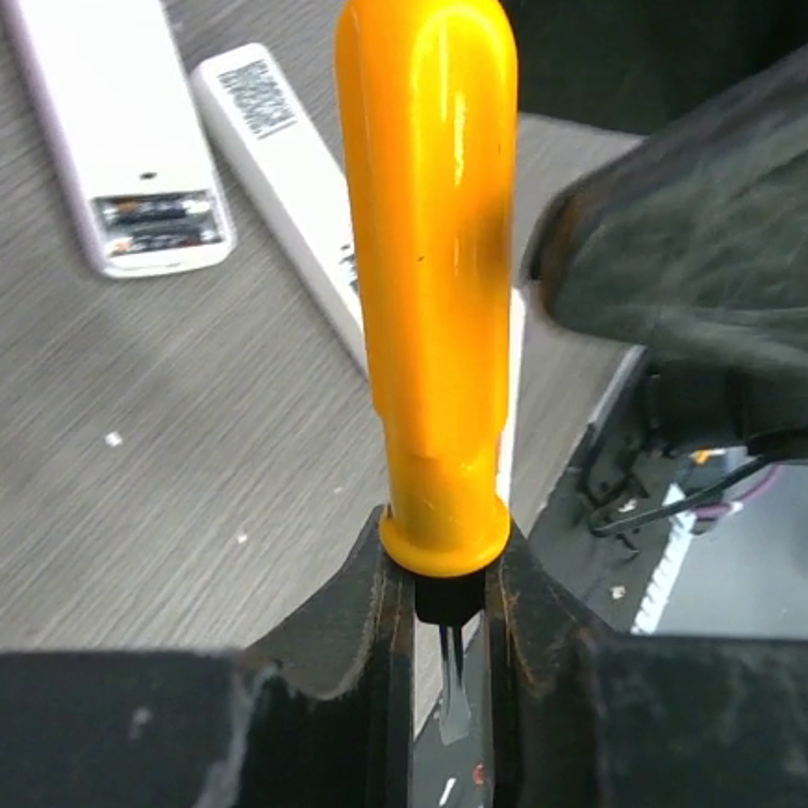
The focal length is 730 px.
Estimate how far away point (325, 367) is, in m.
0.326
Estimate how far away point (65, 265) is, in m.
0.258
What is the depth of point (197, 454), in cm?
28.3
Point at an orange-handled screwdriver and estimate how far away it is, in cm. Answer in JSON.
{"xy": [425, 265], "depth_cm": 7.5}
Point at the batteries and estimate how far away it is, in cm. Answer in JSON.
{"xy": [158, 217], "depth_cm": 26.9}
